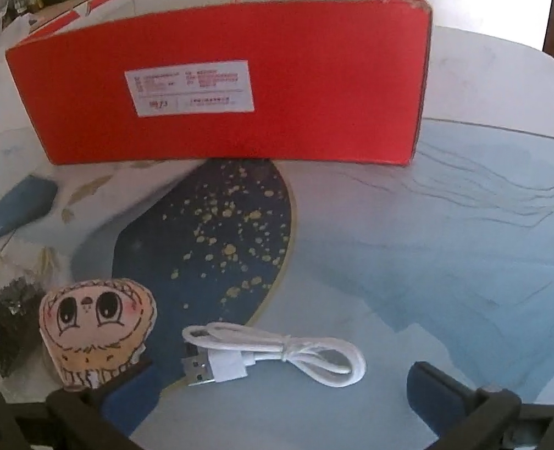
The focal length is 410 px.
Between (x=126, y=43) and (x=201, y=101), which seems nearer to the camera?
(x=126, y=43)

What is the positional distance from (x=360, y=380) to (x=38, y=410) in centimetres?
12.4

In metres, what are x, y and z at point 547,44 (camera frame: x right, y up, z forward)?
(1.859, 1.333, 2.209)

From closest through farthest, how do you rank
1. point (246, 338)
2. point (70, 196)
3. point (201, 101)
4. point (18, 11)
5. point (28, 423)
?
point (28, 423) < point (246, 338) < point (201, 101) < point (70, 196) < point (18, 11)

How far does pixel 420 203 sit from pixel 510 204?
61 mm

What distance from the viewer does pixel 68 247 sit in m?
0.23

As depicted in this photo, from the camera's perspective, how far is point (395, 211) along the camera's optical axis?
0.23 m

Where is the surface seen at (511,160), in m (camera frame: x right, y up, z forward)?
(0.168, 0.051, 0.259)

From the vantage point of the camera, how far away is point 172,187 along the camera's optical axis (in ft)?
0.85

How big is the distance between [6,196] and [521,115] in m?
0.44

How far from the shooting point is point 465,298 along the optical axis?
181 millimetres

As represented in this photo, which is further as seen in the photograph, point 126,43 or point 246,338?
point 126,43

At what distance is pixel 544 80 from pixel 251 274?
1.315ft

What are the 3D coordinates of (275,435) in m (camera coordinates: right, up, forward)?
(-0.001, -0.081, 0.143)

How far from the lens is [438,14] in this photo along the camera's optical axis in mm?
1018

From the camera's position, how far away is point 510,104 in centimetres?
32.1

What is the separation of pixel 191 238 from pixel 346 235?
8.5 centimetres

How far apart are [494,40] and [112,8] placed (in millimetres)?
464

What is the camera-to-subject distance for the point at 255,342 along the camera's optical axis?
162 millimetres

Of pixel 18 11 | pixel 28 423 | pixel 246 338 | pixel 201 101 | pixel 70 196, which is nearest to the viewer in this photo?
pixel 28 423

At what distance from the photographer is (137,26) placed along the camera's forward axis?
0.682 feet

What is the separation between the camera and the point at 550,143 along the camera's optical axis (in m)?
0.28

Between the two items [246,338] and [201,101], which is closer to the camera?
[246,338]
